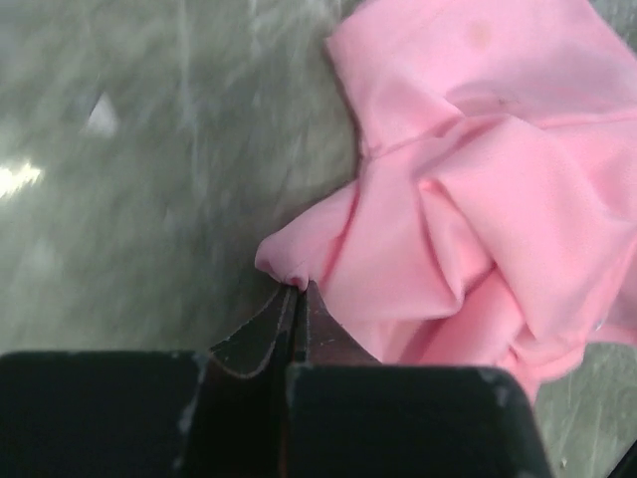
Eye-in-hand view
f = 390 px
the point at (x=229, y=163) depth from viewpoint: 139 mm
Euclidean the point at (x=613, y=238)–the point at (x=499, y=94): 81 mm
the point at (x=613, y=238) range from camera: 167 mm
